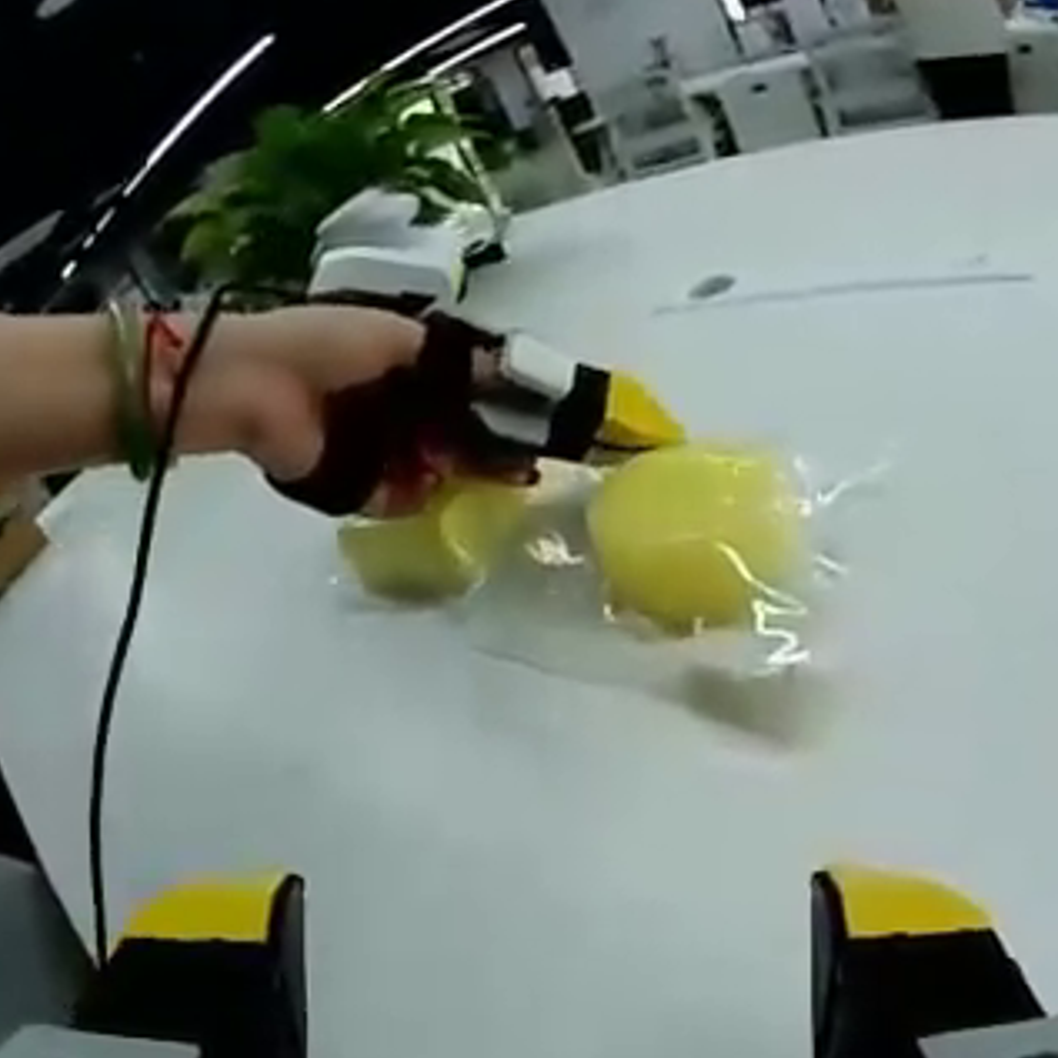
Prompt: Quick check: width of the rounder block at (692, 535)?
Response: 3.2 inches.

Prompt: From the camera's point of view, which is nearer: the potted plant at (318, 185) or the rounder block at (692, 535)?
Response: The rounder block.

